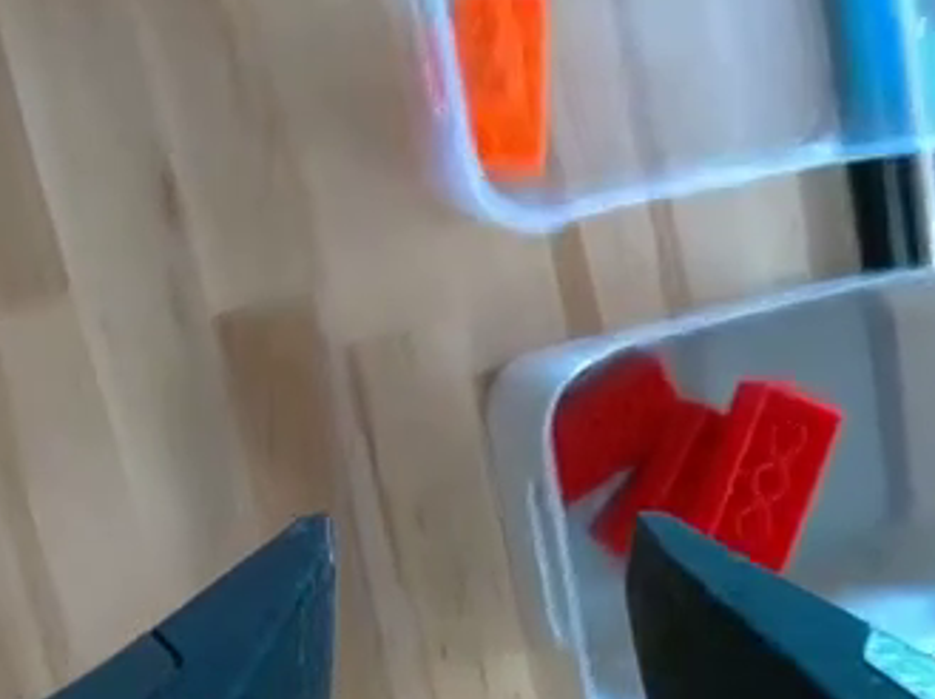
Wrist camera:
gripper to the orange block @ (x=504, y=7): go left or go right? right
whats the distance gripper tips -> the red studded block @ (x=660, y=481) 0.248 metres
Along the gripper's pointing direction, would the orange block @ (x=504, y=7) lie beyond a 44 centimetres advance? no
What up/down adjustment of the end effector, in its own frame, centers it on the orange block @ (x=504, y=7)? 0.069 metres up
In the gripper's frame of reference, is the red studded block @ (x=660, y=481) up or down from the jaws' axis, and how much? 0.095 metres down
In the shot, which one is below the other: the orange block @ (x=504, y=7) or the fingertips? the fingertips
